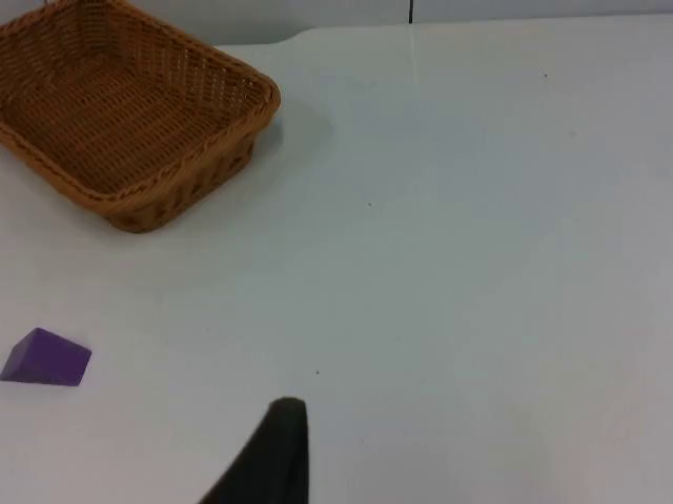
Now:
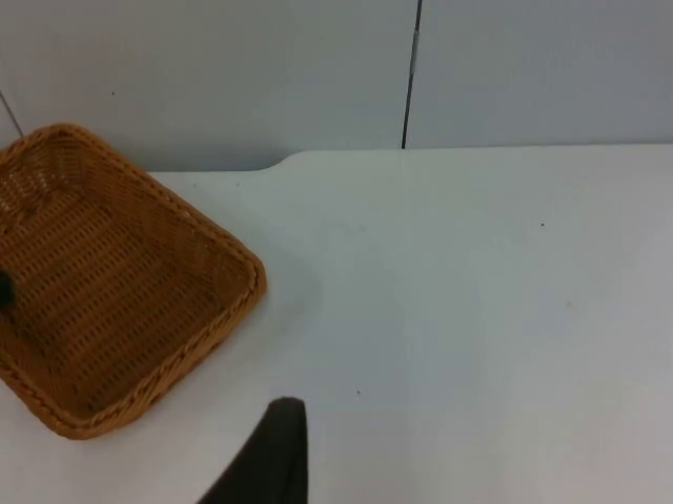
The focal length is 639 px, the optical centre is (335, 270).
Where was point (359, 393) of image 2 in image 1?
[369, 205]
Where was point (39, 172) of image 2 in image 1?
[68, 37]
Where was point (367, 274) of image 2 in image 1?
[377, 117]
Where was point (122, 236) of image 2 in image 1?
[145, 91]
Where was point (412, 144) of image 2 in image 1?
[419, 19]
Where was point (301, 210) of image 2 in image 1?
[313, 72]
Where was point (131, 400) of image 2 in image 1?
[155, 180]
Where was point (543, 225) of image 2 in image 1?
[546, 77]
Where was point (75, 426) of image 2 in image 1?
[101, 199]
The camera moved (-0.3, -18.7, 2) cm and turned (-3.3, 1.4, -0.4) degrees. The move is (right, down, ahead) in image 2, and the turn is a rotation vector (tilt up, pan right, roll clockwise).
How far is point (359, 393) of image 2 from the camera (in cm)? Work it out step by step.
Match in image 1: (369, 205)
Lens distortion: small
Corrected for the turn = (369, 205) rotated by (3.3, -1.4, 0.4) degrees = (354, 168)
Disparity in y = 168 - 393 = -225 px
Pixels from centre = 168 - 270 = -102 px
Depth = (focal length · move down - pixels from centre · move ahead) / disparity = (639 · (-18.7) - (-102) · 2) / (-225) = (-11949.3 - (-204)) / (-225) = -11745.3 / (-225) = 52.2 cm
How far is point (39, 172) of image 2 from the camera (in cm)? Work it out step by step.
Match in image 1: (68, 37)
Lens distortion: small
Corrected for the turn = (68, 37) rotated by (3.3, -1.4, 0.4) degrees = (45, -10)
Disparity in y = -10 - 172 = -182 px
Pixels from centre = -10 - 270 = -280 px
Depth = (focal length · move down - pixels from centre · move ahead) / disparity = (639 · (-18.7) - (-280) · 2) / (-182) = (-11949.3 - (-560)) / (-182) = -11389.3 / (-182) = 62.6 cm
